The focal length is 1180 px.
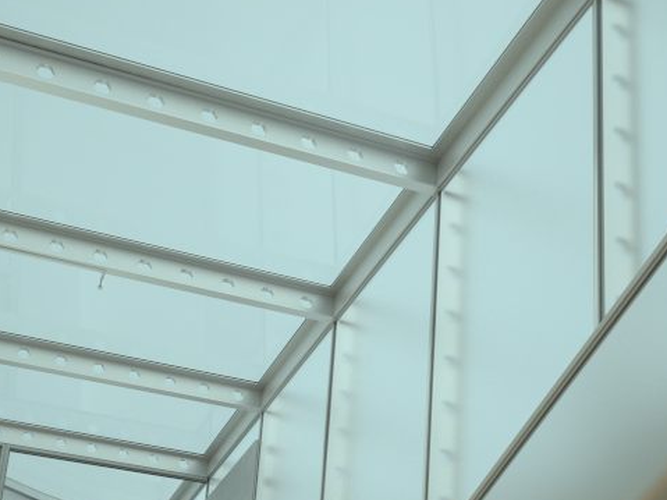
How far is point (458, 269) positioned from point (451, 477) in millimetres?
1291

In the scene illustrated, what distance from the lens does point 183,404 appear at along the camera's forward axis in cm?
1072

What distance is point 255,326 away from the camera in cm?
950

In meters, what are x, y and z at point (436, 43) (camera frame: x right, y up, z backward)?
(0.55, 1.04, -6.90)

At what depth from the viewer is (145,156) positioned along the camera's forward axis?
25.5ft

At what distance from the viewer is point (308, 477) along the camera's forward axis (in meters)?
8.54

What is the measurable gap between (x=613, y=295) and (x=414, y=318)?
2334 mm

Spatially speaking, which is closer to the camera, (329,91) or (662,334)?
(662,334)

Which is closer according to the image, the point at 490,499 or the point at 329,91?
the point at 490,499

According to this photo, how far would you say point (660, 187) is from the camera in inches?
201

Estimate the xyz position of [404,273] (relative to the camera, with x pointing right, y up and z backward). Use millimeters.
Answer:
(451, -157, -7786)

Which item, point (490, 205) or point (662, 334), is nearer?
point (662, 334)

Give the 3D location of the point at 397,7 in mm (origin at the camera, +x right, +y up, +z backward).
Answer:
(332, 1178, -6698)

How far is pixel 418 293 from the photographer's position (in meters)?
7.44

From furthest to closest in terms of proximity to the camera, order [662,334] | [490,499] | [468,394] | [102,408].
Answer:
[102,408]
[468,394]
[490,499]
[662,334]

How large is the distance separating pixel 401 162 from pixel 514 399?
7.42 feet

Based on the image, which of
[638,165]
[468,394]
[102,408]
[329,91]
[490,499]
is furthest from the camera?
[102,408]

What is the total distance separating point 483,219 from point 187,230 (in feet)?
7.99

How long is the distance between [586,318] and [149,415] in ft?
20.9

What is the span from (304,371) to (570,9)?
3.84 m

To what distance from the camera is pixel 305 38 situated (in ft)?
22.6

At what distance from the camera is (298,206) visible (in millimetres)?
8165

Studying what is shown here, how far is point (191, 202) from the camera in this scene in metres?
8.15
